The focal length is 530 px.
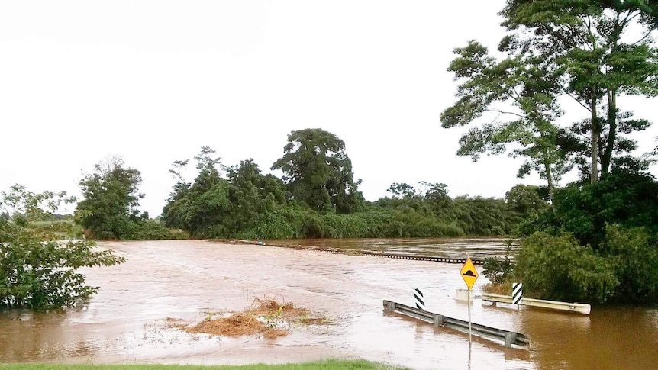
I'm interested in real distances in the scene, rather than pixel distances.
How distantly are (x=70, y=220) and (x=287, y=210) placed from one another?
5278cm

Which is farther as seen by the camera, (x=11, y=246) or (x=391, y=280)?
(x=391, y=280)

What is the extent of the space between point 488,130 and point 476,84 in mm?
1903

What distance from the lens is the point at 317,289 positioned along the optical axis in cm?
2275

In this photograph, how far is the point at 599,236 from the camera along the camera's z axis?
1781 centimetres

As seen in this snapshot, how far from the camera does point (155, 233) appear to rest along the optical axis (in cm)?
7031

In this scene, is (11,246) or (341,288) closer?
(11,246)

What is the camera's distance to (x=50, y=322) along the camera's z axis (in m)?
15.6

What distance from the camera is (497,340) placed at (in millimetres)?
12625

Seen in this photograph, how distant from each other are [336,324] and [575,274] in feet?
24.5

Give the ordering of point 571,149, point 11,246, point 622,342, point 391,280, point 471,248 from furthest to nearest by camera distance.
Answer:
point 471,248 → point 391,280 → point 571,149 → point 11,246 → point 622,342

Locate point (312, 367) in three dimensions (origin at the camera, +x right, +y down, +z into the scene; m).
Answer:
(-0.28, 3.16, 9.12)

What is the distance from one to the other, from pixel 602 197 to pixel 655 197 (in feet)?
6.13

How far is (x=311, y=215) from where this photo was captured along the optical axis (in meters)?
71.6

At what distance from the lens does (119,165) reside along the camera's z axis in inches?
3002

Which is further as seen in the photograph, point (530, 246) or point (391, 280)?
point (391, 280)

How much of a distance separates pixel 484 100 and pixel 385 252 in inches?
957

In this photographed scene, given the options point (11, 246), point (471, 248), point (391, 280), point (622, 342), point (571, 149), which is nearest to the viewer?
point (622, 342)

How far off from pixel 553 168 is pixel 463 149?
363cm

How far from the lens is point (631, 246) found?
1587cm

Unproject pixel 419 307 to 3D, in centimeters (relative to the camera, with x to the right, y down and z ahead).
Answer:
(281, 380, 1634)

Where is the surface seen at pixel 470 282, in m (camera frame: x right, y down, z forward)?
(3.23, 2.23, 11.99)

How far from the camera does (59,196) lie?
1817 cm
